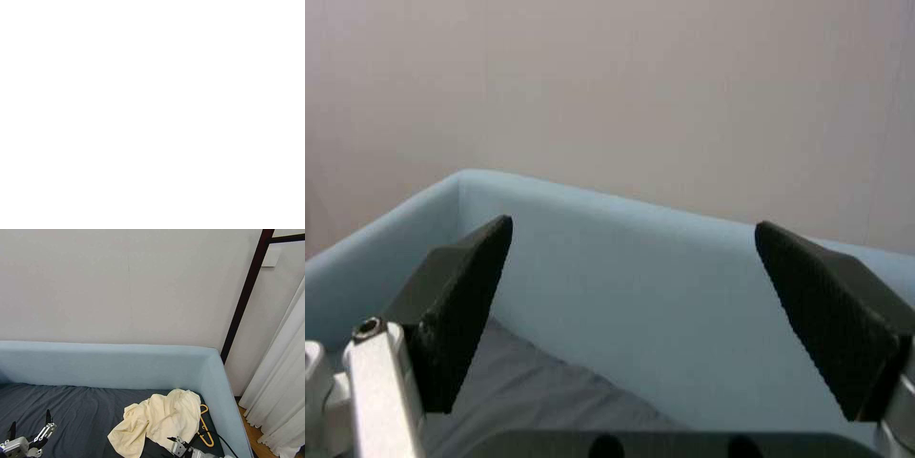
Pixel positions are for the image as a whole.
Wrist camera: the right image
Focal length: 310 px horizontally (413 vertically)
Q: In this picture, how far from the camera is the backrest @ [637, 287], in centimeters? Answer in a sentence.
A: Seen from the camera, the backrest @ [637, 287] lies at a depth of 79.6 cm.
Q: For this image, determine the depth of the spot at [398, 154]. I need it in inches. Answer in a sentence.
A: Measured from the camera, the spot at [398, 154] is 55.7 in away.
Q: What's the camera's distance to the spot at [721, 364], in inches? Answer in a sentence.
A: Seen from the camera, the spot at [721, 364] lies at a depth of 28.3 in.
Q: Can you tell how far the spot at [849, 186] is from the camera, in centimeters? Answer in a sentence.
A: The estimated depth of the spot at [849, 186] from the camera is 69.3 cm.
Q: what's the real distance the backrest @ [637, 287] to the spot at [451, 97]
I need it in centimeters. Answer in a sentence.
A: The backrest @ [637, 287] and the spot at [451, 97] are 94.4 cm apart.
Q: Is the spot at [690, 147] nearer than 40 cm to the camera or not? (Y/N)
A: N
